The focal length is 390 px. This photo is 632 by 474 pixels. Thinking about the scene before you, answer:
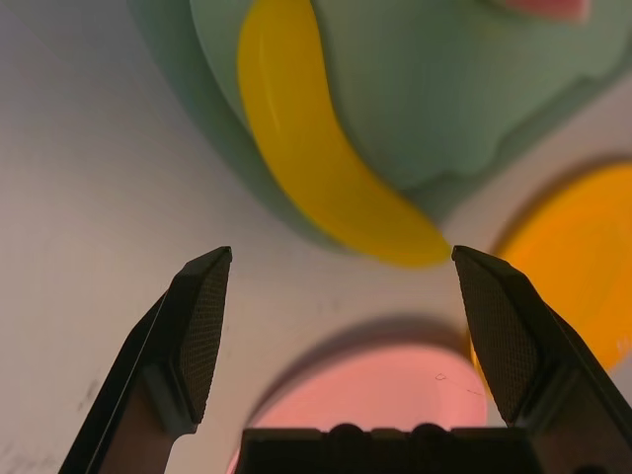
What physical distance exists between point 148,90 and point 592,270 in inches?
11.97

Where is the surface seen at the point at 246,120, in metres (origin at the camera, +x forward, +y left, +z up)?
(0.181, 0.030, 0.054)

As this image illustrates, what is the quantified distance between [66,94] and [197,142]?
0.175ft

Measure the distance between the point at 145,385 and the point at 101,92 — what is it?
0.13m

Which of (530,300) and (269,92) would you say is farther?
(269,92)

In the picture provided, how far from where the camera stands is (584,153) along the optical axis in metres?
0.24

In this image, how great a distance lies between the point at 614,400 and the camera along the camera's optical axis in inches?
2.69

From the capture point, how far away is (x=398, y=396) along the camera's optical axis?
0.27 meters

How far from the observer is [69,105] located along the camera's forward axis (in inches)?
6.17

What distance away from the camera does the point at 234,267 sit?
0.20 meters

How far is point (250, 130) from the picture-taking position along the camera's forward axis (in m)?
0.18

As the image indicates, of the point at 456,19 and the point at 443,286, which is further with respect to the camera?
the point at 443,286

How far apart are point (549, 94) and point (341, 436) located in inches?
8.92

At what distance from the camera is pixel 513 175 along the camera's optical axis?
0.750 ft

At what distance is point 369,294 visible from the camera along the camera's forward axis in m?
0.23

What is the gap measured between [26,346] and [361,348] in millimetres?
181

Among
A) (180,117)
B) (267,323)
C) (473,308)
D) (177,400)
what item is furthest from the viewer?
(267,323)

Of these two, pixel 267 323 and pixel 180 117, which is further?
pixel 267 323

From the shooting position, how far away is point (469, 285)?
11.5 centimetres

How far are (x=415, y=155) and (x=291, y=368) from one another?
144 mm

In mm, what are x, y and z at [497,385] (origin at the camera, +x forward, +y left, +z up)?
(96, -46, -37)

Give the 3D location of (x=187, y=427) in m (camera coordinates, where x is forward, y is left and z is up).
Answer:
(0.090, 0.029, -0.045)

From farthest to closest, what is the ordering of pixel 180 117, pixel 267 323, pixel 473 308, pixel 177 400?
pixel 267 323 → pixel 180 117 → pixel 473 308 → pixel 177 400
